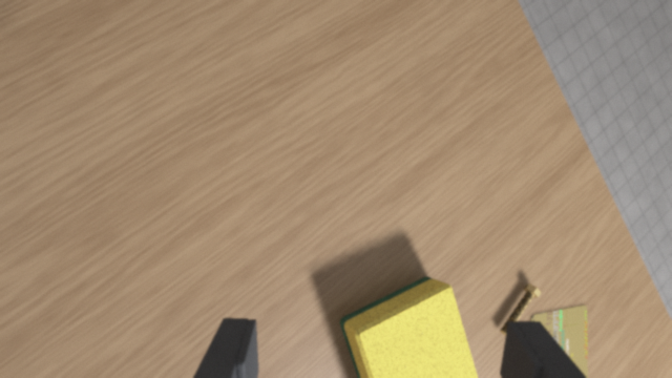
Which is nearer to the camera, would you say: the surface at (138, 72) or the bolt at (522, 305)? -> The surface at (138, 72)
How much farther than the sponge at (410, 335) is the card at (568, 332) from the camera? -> 77 millimeters
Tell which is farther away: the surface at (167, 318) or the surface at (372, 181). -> The surface at (372, 181)
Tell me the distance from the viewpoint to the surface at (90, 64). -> 209 millimeters
